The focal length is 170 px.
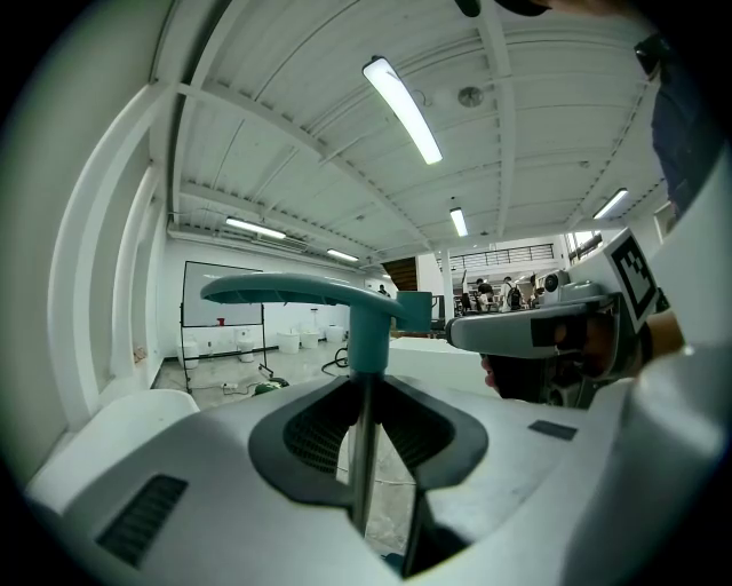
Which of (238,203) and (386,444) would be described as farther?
(238,203)

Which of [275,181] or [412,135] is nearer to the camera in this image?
[412,135]

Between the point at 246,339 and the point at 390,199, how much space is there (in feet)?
13.60

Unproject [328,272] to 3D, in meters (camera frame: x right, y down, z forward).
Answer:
(-1.313, -0.653, 6.032)

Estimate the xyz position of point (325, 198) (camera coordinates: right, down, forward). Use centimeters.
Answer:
(-71.1, -163.6, 278.8)

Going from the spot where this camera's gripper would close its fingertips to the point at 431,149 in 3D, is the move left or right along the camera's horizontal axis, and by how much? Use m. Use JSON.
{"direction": "right", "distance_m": 0.661}

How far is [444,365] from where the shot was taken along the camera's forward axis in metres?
1.72

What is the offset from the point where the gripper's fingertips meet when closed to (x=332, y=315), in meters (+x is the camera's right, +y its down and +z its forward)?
(-1.206, 0.806, 5.956)

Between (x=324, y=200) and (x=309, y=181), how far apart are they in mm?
554

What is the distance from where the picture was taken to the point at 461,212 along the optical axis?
2.63 m

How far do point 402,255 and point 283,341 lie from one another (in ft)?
14.26

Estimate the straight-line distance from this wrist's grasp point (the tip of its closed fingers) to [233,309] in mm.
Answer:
2988

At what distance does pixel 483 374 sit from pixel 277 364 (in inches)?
136.48

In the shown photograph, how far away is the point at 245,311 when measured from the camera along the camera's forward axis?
95.35 inches

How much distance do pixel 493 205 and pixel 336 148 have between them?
10.214 feet

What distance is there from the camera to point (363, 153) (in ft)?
6.05

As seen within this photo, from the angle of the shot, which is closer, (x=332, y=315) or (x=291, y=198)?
(x=291, y=198)

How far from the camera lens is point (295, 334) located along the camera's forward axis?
4.08 metres

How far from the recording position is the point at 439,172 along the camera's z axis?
212.5 centimetres

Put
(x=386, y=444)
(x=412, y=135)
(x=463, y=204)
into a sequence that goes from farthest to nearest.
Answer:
(x=463, y=204) > (x=412, y=135) > (x=386, y=444)

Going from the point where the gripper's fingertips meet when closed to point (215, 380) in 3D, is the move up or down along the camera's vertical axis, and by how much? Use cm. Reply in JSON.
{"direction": "down", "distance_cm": 132.0}

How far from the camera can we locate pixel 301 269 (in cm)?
513.0

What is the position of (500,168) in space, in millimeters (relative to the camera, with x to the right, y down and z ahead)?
(1931, -1761, 1787)

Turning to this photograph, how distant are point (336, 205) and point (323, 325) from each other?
3.96 meters

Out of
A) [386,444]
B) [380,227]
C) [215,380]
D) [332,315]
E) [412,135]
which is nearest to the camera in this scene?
[386,444]

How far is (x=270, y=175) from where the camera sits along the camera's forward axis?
80.17 inches

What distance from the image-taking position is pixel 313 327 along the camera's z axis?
5.36m
